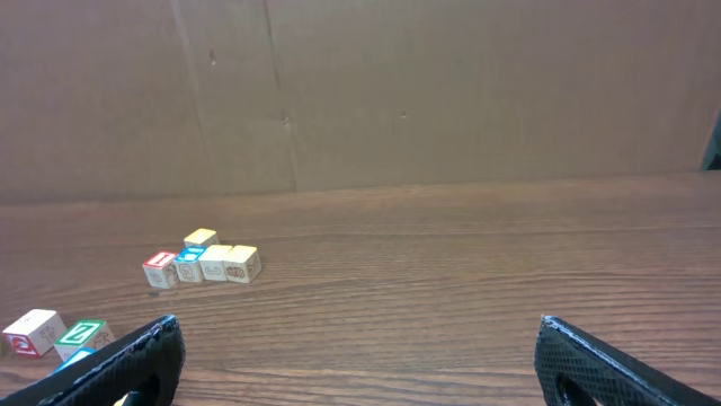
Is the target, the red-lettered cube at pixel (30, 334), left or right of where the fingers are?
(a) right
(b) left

b

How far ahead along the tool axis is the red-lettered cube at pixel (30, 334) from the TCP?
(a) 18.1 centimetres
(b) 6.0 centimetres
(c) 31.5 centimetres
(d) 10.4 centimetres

a

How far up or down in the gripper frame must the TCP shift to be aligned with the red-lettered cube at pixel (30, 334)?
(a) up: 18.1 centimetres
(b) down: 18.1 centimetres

b

